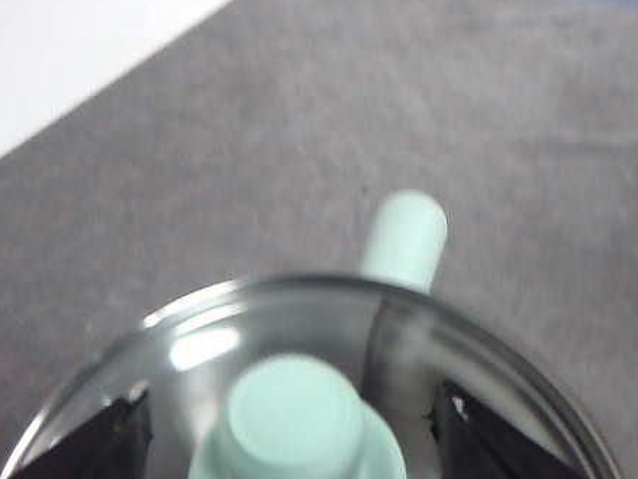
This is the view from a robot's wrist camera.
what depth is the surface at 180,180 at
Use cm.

50.1 centimetres.

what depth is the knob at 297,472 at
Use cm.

13.1 centimetres.

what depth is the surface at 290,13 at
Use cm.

71.0 centimetres.

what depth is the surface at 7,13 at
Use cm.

50.2 centimetres.

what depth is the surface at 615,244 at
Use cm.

43.3 centimetres.

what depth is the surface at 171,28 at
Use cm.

66.8 centimetres.

